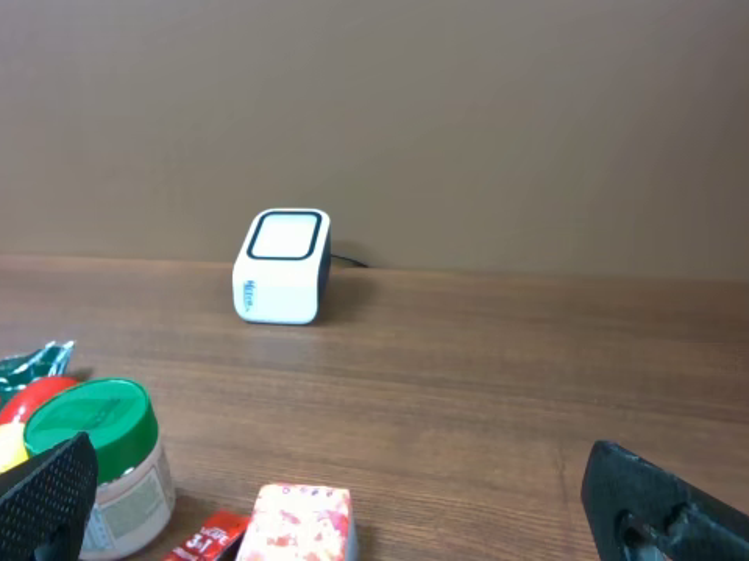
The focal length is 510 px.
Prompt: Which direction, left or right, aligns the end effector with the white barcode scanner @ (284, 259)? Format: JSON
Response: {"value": "left"}

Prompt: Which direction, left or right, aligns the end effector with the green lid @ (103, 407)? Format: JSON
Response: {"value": "left"}

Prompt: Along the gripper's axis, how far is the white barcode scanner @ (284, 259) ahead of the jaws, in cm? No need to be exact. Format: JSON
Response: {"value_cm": 41}

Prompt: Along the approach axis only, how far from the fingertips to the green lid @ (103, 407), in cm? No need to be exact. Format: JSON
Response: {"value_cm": 15}

